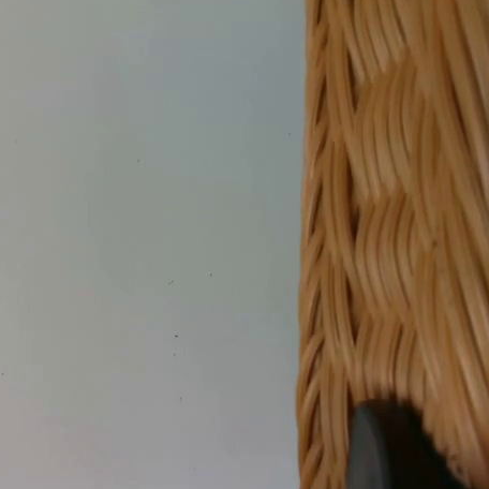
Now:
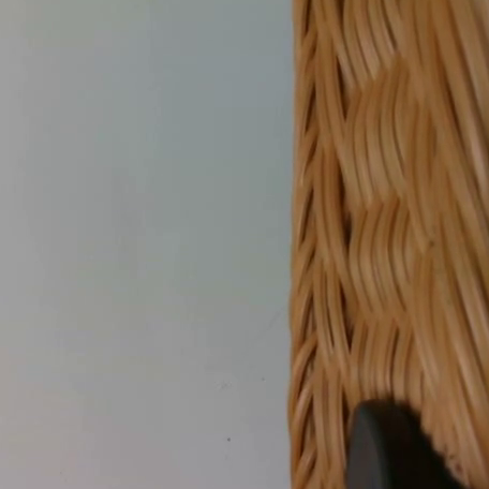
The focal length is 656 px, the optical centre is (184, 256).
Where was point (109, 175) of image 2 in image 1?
[37, 56]
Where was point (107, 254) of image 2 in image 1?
[38, 144]
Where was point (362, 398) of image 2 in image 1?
moved
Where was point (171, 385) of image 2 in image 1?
[112, 281]
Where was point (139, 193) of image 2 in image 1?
[71, 77]
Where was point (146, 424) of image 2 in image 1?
[87, 321]
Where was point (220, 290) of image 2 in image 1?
[162, 182]
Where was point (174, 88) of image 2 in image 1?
out of view
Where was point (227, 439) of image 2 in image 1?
[172, 333]
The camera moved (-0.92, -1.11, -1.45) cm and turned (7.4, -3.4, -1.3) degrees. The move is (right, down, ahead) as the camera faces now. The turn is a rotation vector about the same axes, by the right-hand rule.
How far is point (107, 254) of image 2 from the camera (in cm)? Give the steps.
In image 1: (38, 144)
Lens distortion: small
Without the rotation = (38, 144) rotated by (-7.4, 3.4, 1.3) degrees = (82, 228)
Shift in y = 228 - 254 = -26 px
Pixels from centre = 228 - 256 = -28 px
Depth = (focal length * move down - pixels from centre * move ahead) / shift = (656 * (-1.11) - (-28) * (-1.45)) / (-26) = (-728.16 - 40.6) / (-26) = -768.76 / (-26) = 29.6 cm
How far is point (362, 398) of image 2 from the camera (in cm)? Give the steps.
In image 1: it moved, so can't triangulate
Depth ~ 12.1 cm
